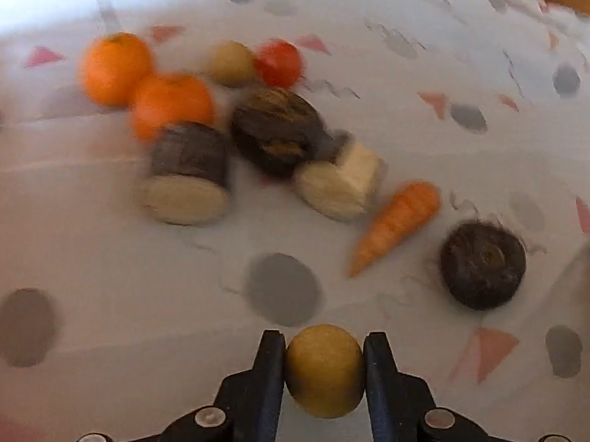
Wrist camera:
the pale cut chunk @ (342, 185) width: 3.8 centimetres.
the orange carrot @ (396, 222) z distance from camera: 17.0 centimetres.
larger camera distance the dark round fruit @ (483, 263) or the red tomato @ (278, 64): The red tomato.
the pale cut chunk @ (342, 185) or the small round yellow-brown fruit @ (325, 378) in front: The small round yellow-brown fruit.
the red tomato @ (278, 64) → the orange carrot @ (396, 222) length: 11.0 centimetres.
